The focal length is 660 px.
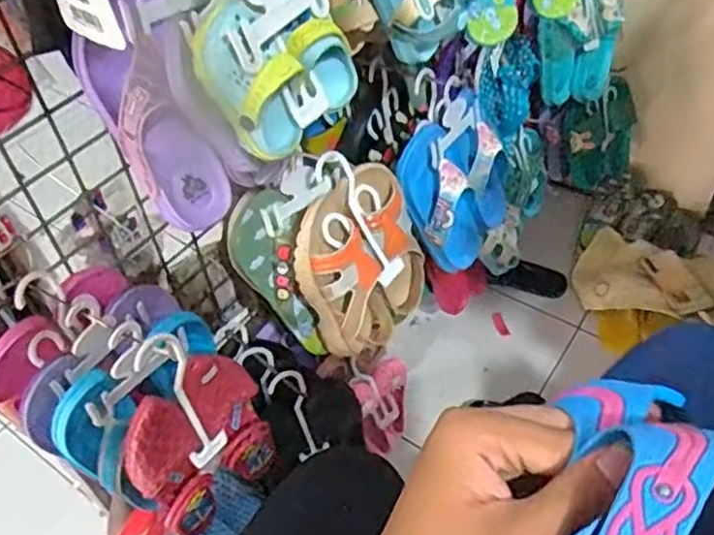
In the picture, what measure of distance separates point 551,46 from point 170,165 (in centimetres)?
77.6

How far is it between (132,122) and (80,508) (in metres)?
1.051

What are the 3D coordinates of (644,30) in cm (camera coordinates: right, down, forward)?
(55.1, -45.3, 125.9)

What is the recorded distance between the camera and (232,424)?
68.5cm

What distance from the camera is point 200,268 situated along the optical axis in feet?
2.838

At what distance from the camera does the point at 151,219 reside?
74.0 cm

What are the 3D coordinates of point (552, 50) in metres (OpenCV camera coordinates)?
(0.333, -0.369, 1.121)

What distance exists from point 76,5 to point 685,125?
52.75 inches

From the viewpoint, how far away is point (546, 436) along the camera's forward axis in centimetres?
29.2

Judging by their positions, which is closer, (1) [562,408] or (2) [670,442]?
(2) [670,442]

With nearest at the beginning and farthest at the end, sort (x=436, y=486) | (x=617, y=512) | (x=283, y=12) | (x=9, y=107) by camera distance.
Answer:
(x=617, y=512), (x=436, y=486), (x=283, y=12), (x=9, y=107)

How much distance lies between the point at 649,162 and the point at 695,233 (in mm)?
195

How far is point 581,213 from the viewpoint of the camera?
4.871 feet

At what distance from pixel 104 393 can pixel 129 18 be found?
317 mm

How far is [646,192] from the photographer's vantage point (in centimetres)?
144.4

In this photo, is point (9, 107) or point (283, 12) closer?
point (283, 12)

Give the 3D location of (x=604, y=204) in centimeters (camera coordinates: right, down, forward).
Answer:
(53.8, -13.8, 143.6)

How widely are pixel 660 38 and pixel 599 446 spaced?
1.209 meters

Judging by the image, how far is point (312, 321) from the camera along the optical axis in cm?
76.6

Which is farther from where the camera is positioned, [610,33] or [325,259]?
[610,33]

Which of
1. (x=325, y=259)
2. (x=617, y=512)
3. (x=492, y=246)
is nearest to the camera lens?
(x=617, y=512)

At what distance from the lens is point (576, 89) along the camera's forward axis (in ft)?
3.903

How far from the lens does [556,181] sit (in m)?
1.428
